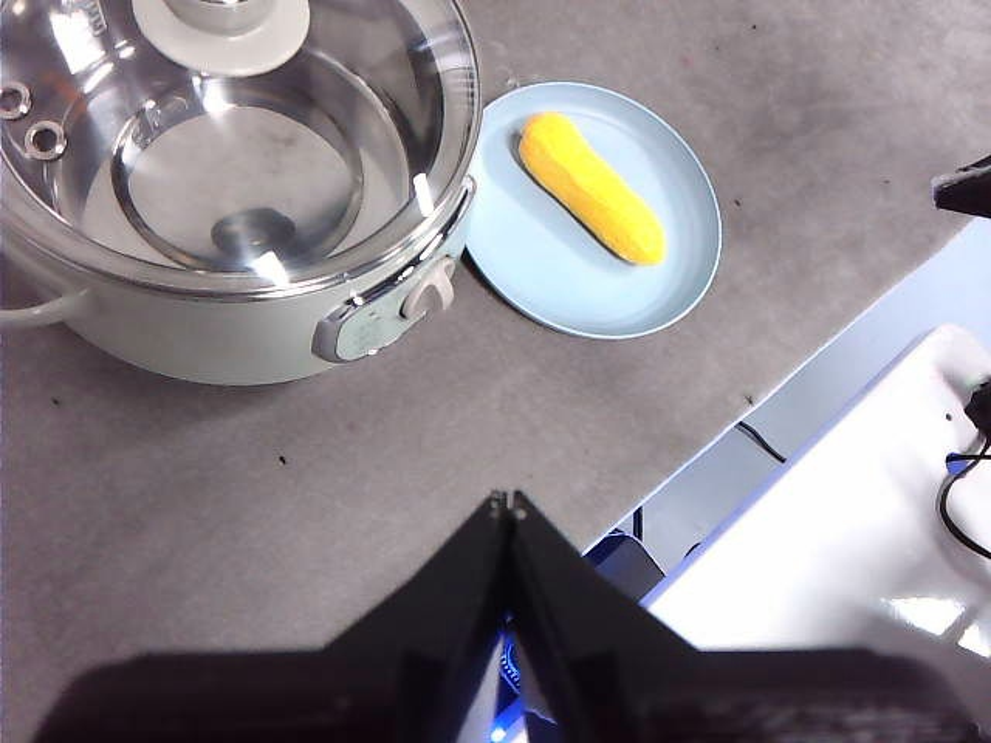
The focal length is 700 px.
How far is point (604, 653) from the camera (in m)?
0.061
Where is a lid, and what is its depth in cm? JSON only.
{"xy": [180, 166], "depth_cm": 41.4}
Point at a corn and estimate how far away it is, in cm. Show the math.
Pixel: (559, 155)
Edges: (526, 123), (662, 259)
Span in pixels = √((662 − 526)² + (259 − 123)²) = 192 px
Actual span ≈ 13.6 cm
Depth = focal length × actual span / span in pixels = 700 × 13.6 / 192 = 49.6 cm
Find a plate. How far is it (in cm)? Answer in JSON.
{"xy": [531, 248], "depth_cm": 48.9}
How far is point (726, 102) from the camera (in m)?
0.582
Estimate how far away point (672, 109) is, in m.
0.566
